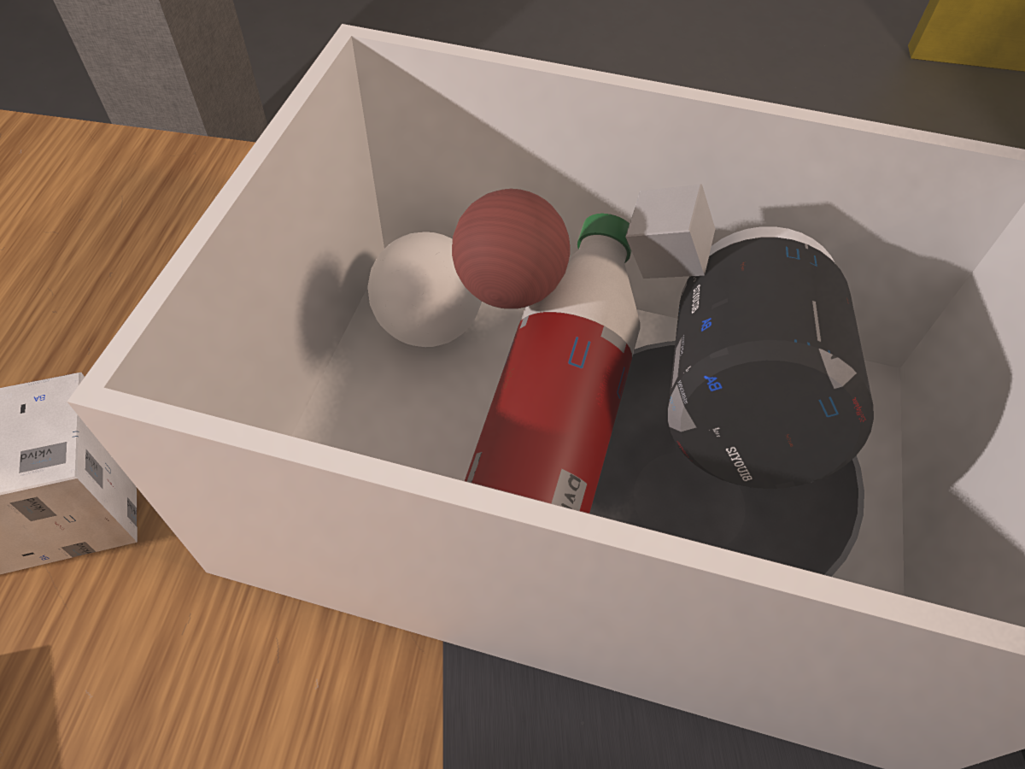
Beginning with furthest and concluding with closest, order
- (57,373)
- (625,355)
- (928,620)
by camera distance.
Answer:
(57,373), (625,355), (928,620)

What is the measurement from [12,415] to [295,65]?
71.24 inches

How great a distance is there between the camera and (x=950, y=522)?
0.389 metres

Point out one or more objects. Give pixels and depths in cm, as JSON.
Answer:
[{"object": "bottle", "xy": [564, 378], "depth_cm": 35.9}, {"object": "block", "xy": [671, 231], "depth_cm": 37.0}]

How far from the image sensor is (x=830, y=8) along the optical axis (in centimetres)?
218.7

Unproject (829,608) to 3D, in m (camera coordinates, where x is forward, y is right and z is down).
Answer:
(0.250, 0.103, 0.073)

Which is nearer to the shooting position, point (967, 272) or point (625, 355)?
point (625, 355)

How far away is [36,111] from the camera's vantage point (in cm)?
183.5

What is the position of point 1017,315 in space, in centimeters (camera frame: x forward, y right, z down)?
(37.1, 24.3, -3.3)

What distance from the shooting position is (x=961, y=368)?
41.9 cm

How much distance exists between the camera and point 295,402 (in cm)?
46.3

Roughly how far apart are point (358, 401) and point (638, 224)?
0.210 m

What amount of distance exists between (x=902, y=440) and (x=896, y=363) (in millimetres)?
58

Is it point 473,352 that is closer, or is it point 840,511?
point 840,511

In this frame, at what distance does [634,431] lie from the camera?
466mm

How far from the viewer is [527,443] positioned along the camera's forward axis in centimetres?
34.6

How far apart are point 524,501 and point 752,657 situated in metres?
0.119

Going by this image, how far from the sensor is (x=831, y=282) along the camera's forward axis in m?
0.366
